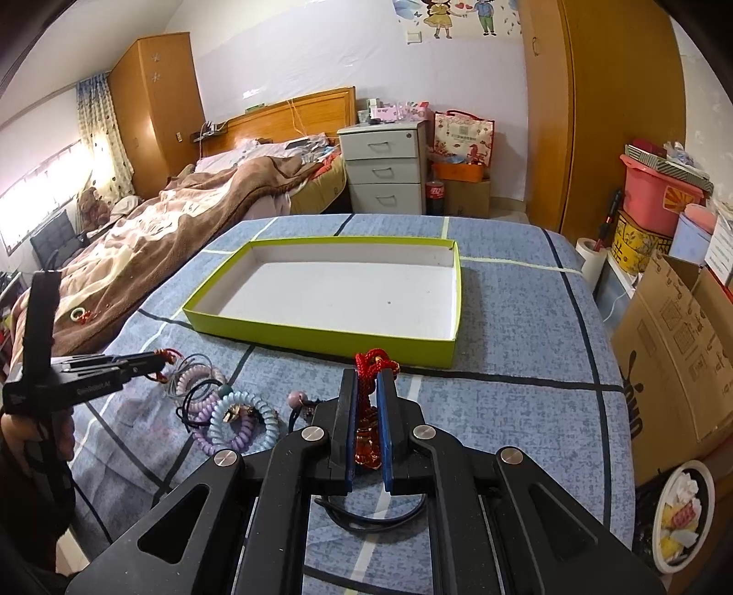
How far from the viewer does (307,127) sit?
1.56 metres

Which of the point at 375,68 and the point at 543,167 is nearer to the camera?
the point at 543,167

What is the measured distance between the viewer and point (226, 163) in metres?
1.59

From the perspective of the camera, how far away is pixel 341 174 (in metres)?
1.33

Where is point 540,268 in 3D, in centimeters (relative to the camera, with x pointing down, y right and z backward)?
(-4.7, 21.1, -28.9)

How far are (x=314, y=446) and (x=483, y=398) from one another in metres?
0.15

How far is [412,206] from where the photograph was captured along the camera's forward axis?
1.39 m

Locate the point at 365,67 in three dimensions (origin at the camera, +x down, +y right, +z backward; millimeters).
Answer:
(-1510, 5, -1288)

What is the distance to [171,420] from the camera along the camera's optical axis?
0.639 ft

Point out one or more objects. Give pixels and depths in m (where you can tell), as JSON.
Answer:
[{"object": "red cord ornament", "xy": [369, 426]}, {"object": "brown blanket", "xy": [183, 220], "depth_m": 0.762}, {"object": "black band", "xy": [367, 517]}]

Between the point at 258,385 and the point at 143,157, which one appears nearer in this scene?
the point at 258,385

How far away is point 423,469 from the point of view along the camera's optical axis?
0.205 feet

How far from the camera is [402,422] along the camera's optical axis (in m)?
0.08

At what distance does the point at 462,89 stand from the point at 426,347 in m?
1.74

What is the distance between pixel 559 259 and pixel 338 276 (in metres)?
0.28

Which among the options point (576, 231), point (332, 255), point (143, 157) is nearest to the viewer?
point (332, 255)

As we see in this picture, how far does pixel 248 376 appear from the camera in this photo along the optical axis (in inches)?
8.95

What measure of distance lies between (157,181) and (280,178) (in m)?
1.62
